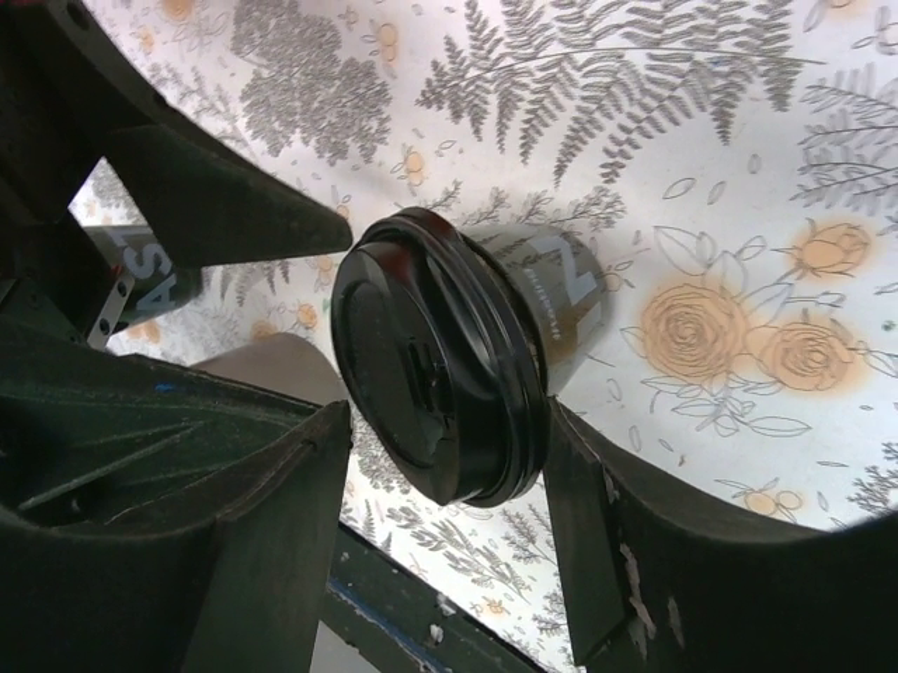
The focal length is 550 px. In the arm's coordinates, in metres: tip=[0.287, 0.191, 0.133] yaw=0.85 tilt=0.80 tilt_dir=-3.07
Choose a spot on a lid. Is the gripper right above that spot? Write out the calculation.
Lid: at (438, 363)
Spot straight below the gripper: (456, 406)
Error right in the image ≈ -0.006 m
Error up in the image ≈ 0.012 m
Image right, in the arm's axes = (cos(yaw), sin(yaw)) = (cos(0.85), sin(0.85)) = (0.660, 0.751)
Image up, in the arm's axes = (-sin(yaw), cos(yaw)) = (-0.751, 0.660)
Move = error right × image right + error up × image up = -0.006 × (0.660, 0.751) + 0.012 × (-0.751, 0.660) = (-0.013, 0.003) m
Target = tip + move = (0.287, 0.191) + (-0.013, 0.003) = (0.274, 0.194) m
Distance to move = √((-0.013)² + 0.003²) = 0.013 m
Lined up (within 0.02 m)? 0.013 < 0.02, so yes
